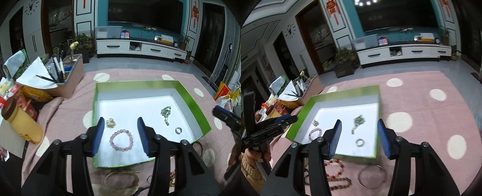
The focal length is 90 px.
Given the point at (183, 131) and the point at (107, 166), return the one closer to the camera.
The point at (107, 166).
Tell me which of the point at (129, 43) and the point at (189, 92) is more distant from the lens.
The point at (129, 43).
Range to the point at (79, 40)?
139 centimetres.
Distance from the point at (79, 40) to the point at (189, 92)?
183 centimetres.
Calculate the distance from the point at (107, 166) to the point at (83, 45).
189 centimetres.
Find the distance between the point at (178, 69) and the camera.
157 centimetres.
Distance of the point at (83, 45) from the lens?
151 centimetres.
